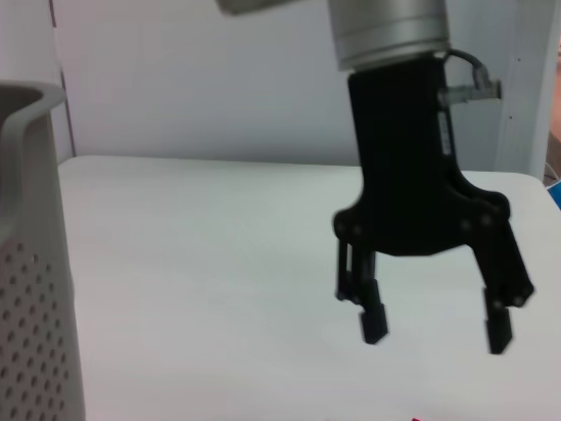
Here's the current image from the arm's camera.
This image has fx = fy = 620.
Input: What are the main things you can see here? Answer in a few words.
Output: Robot arm with gripper, table, perforated container
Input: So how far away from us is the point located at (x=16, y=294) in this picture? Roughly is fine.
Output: 26 centimeters.
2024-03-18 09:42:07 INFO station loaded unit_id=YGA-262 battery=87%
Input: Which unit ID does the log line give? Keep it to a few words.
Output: YGA-262
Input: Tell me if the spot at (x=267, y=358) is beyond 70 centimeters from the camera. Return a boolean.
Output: False
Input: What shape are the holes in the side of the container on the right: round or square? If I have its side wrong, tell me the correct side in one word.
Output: Left
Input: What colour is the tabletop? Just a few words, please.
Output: White
